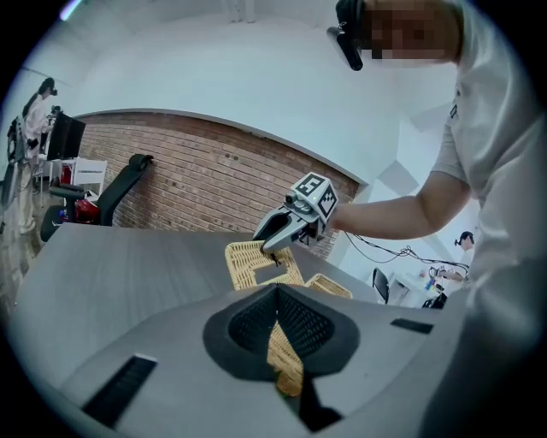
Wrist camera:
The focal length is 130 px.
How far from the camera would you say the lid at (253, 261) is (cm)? About 21.8 centimetres from the camera.
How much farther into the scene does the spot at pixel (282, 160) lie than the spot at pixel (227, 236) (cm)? Something like 31.5 centimetres.
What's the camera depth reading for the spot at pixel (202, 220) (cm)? Approximately 99.0 centimetres.
